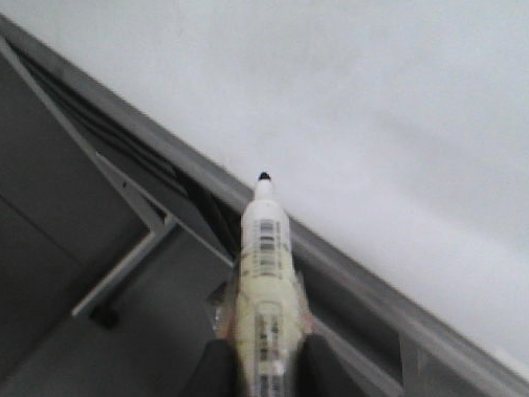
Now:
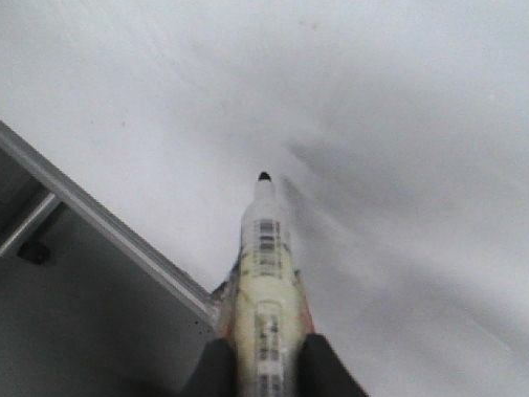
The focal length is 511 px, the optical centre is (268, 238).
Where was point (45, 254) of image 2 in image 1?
[114, 318]
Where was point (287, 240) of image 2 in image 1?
moved
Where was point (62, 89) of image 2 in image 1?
[137, 21]
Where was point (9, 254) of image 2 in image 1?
[82, 315]
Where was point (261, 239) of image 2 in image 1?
moved
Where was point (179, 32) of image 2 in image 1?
out of view
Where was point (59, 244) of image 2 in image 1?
[127, 310]
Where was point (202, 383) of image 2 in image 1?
on the gripper
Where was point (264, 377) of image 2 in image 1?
moved
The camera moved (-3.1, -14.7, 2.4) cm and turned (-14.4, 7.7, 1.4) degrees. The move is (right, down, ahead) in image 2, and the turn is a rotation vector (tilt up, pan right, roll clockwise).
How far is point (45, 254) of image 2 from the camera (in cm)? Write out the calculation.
Match in image 1: (114, 318)
Lens distortion: small
With the camera's turn undone = (114, 318) rotated by (14.4, -7.7, -1.4) degrees = (37, 194)
Parallax in y = 194 − 254 = -60 px
Pixels from centre = 194 − 238 = -44 px
Depth = (focal length × move down − pixels from centre × move ahead) / parallax = (511 × (-14.7) − (-44) × 2.4) / (-60) = (-7511.7 − (-105.6)) / (-60) = -7406.1 / (-60) = 123.4 cm
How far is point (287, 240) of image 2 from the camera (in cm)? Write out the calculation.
Match in image 1: it moved, so can't triangulate
Estimated depth ≈ 14.3 cm
